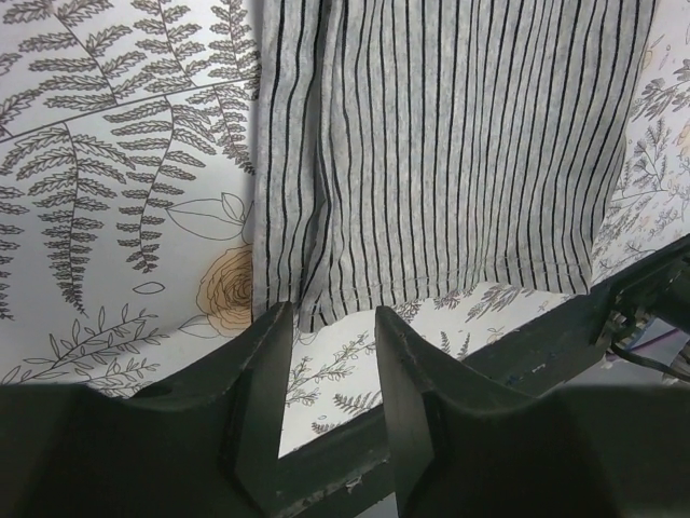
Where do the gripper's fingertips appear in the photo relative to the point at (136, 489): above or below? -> above
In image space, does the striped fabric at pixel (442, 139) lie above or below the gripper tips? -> above
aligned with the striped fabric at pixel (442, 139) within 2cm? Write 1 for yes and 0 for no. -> 0
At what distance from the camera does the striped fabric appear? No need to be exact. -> 16cm
